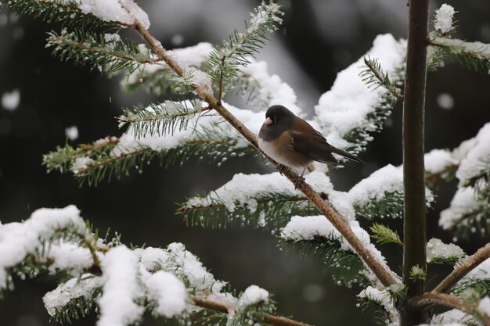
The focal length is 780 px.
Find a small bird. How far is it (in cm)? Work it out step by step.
Location: (295, 142)
Endpoints: (262, 124), (362, 162)
Apparent size = sqrt((362 - 262)**2 + (162 - 124)**2) = 107 px
True size ~ 13.5 cm
Depth = focal length * true size / apparent size = 780 * 13.5 / 107 = 98.4 cm
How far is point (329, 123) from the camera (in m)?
0.862
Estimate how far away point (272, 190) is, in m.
0.778
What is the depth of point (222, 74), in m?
0.726
